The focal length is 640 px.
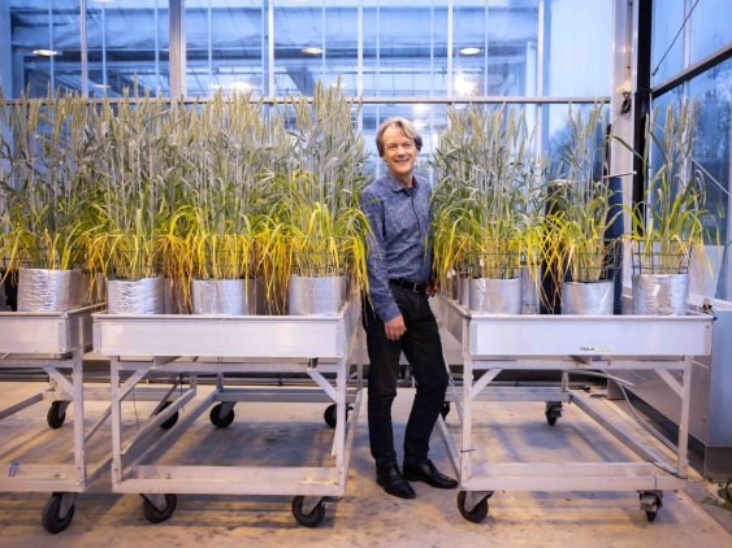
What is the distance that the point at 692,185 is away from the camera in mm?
2467

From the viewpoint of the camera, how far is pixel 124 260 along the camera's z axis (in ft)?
8.13

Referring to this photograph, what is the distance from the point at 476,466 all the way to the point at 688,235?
1.25 m

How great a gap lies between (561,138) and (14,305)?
13.2 feet

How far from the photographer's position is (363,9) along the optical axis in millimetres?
5201

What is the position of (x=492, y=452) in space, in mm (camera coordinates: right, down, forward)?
(687, 974, 3477)

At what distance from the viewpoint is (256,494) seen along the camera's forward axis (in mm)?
2595

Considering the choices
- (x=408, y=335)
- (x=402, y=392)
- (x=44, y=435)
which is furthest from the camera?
(x=402, y=392)

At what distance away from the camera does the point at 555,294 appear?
256 cm

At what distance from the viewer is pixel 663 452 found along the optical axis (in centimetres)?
338

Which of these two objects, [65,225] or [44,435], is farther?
[44,435]

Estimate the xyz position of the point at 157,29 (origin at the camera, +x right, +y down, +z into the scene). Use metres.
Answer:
(-1.70, -2.00, 5.34)

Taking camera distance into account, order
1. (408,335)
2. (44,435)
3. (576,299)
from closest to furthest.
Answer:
1. (576,299)
2. (408,335)
3. (44,435)

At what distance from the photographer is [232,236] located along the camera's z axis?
7.97 ft

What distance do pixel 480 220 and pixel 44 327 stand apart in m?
1.71

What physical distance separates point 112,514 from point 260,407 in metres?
1.77

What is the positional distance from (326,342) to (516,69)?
12.2 ft

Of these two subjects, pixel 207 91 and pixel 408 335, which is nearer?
pixel 408 335

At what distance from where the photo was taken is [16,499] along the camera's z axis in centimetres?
284

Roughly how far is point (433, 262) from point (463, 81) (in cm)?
278

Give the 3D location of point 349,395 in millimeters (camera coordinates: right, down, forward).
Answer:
(-94, 687, 3634)

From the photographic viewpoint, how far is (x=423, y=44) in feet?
17.1
